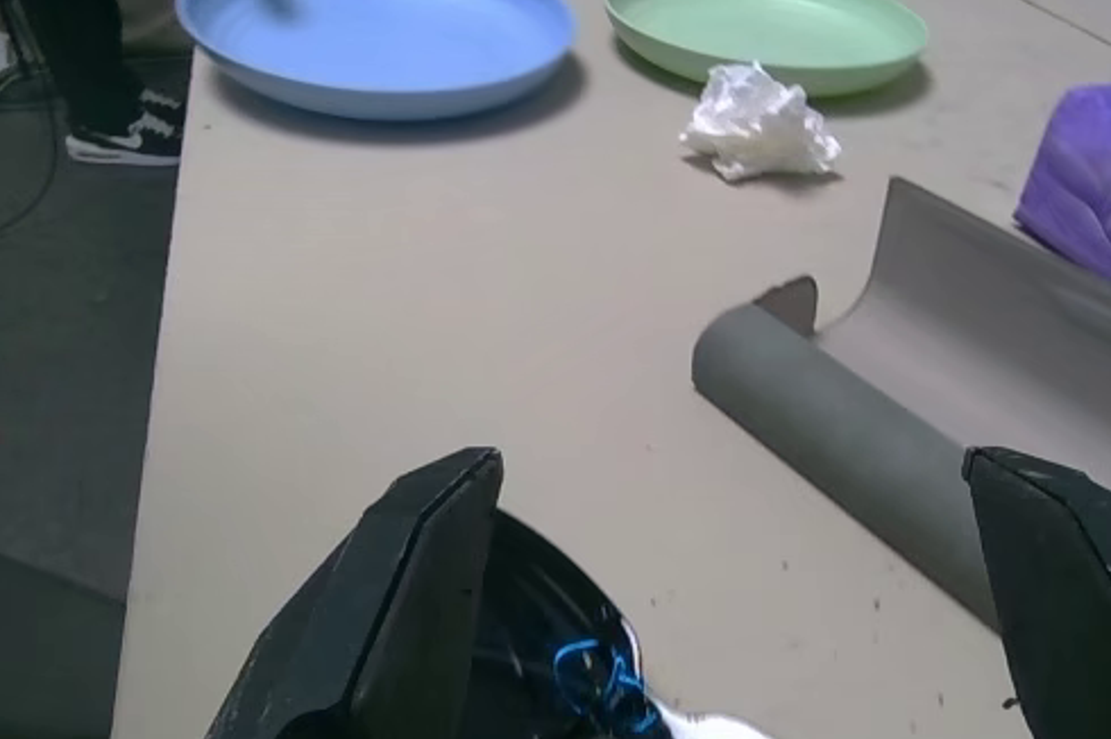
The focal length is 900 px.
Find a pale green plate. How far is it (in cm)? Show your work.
Position in the image: (826, 35)
Edge pixels: (609, 7), (922, 50)
Apparent span = sqrt((922 - 609)**2 + (50 - 7)**2) = 316 px
Real span ~ 18.4 cm
Depth = focal length * real span / apparent span = 900 * 18.4 / 316 = 52.4 cm
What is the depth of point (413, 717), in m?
0.09
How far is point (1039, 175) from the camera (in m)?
0.37
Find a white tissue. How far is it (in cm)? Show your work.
Position in the image: (756, 123)
Edge pixels: (702, 101), (830, 169)
Apparent span = sqrt((830 - 702)**2 + (169 - 101)**2) = 145 px
Real span ~ 6.5 cm
Depth = focal length * real span / apparent span = 900 * 6.5 / 145 = 40.3 cm
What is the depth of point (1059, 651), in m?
0.10
